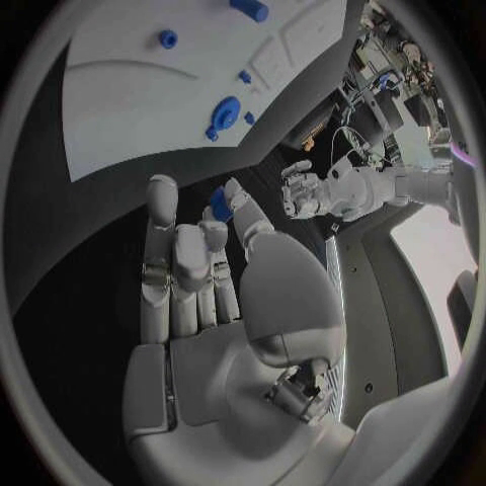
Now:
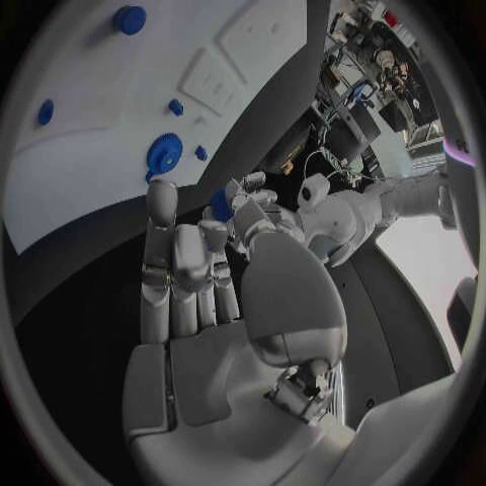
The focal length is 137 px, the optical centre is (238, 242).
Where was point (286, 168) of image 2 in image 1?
[307, 144]
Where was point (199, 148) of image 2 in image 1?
[249, 113]
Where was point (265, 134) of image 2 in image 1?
[297, 109]
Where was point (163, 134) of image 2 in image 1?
[229, 96]
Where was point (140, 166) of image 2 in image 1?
[205, 120]
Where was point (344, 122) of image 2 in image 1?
[369, 106]
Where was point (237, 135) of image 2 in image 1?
[276, 107]
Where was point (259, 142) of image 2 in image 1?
[291, 115]
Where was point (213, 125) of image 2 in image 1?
[263, 96]
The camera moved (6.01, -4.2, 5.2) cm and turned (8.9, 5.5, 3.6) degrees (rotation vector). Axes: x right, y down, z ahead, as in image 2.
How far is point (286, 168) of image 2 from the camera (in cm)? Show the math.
In image 1: (307, 144)
Lens distortion: too large to triangulate
Depth by eye ≈ 188.2 cm
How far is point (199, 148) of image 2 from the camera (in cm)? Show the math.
In image 1: (249, 113)
Lens distortion: too large to triangulate
Depth by eye ≈ 23.7 cm
